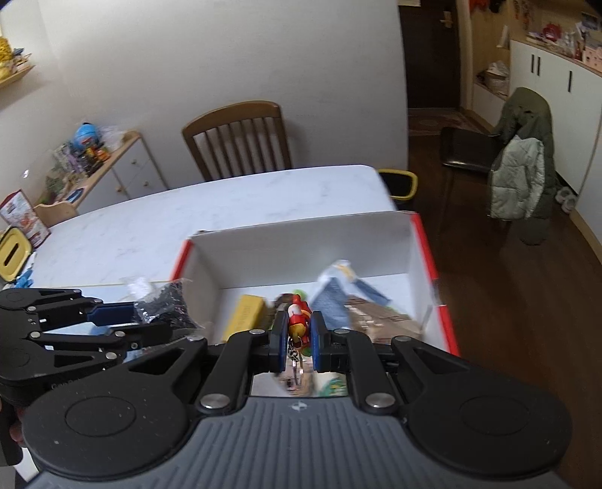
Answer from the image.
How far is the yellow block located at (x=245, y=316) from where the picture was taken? Roughly 33.1 cm from the viewpoint.
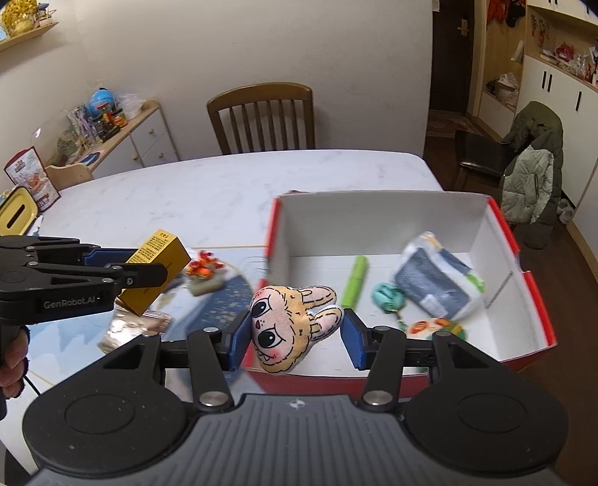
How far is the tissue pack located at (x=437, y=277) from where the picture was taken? Roughly 29.7 cm from the viewpoint.
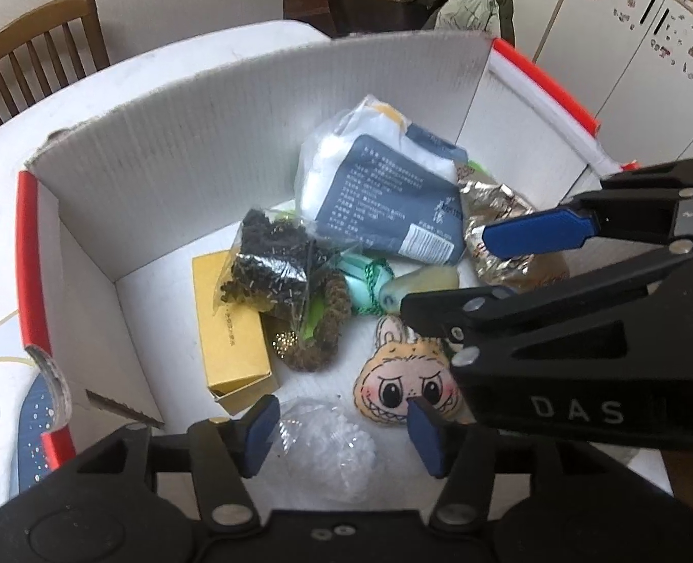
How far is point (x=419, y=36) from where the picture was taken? Roughly 18.2 cm from the viewpoint.
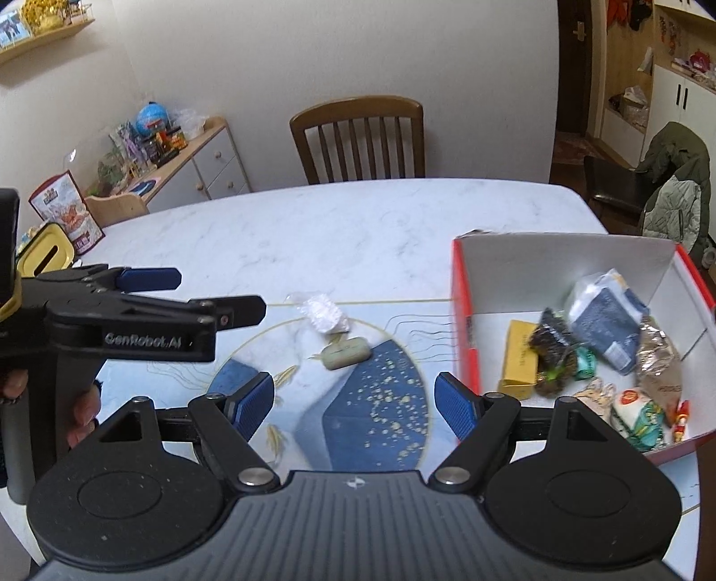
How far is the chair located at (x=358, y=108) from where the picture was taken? Roughly 97.4 cm from the viewpoint.
